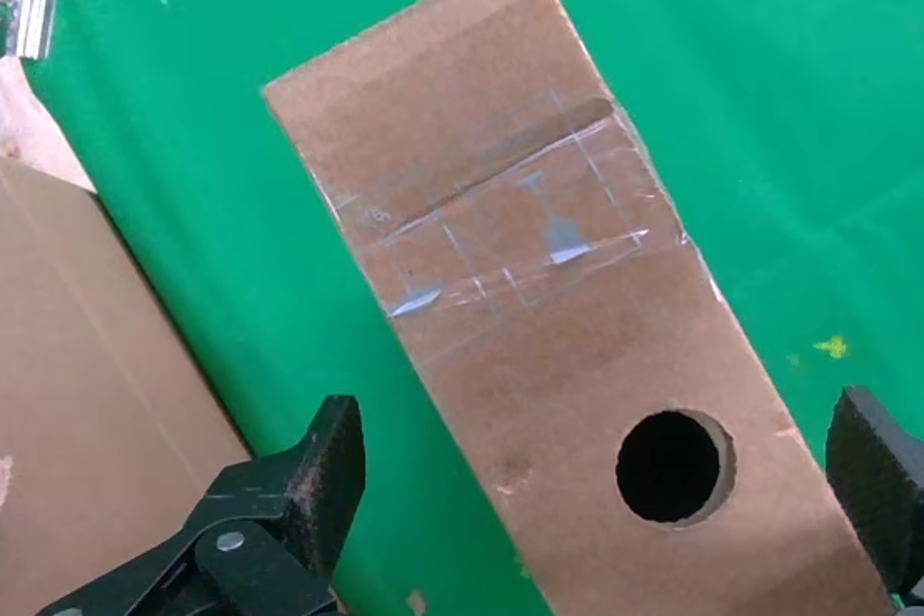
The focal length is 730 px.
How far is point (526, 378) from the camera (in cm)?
15.4
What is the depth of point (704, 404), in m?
0.15
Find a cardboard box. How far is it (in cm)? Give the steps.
Pixel: (596, 381)
Opposite edges: (462, 447), (724, 301)
Apparent span = sqrt((724 - 462)^2 + (447 - 301)^2) = 300 px
Real span ≈ 6.3 cm
Depth = focal length * real span / apparent span = 730 * 6.3 / 300 = 15.3 cm
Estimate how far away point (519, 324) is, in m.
0.15
